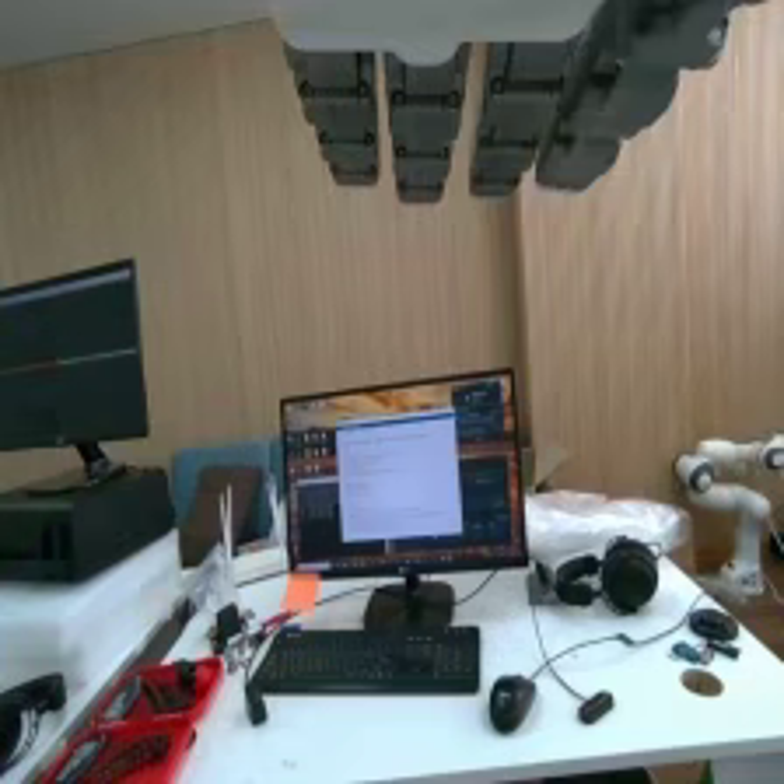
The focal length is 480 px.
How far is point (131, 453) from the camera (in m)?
2.700
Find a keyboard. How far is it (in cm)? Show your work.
Position in the image: (432, 659)
Opposite edges: (264, 659), (477, 659)
Apparent size = 477 − 264 = 213 px
Actual size ≈ 42.7 cm
Distance = focal length × actual size / apparent size = 480 × 42.7 / 213 = 96.2 cm
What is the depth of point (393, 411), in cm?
107.3
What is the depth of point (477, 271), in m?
2.594
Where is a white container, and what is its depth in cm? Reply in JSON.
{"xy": [82, 631], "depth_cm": 99.4}
